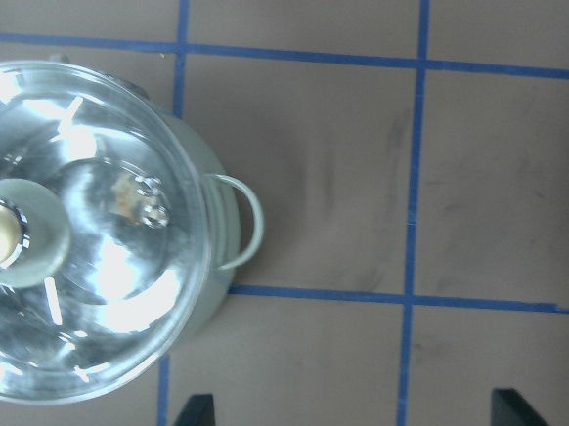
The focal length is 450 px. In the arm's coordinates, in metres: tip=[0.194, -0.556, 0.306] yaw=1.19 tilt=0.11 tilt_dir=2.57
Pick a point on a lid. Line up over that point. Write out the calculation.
Lid: at (105, 244)
Spot straight below the gripper: (322, 296)
Offset right in the image ~ -0.188 m
Offset up in the image ~ 0.055 m
Image right, in the arm's axes = (cos(yaw), sin(yaw)) = (cos(1.19), sin(1.19)) = (0.372, 0.928)
Image up, in the arm's axes = (-sin(yaw), cos(yaw)) = (-0.928, 0.372)
Move = offset right * image right + offset up * image up = -0.188 * (0.372, 0.928) + 0.055 * (-0.928, 0.372) = (-0.121, -0.154) m
Target = tip + move = (0.194, -0.556) + (-0.121, -0.154) = (0.073, -0.710) m
Length of the move = sqrt((-0.121)**2 + (-0.154)**2) = 0.196 m
Lined up before moving (within 0.02 m)? 0.196 >= 0.02, so no
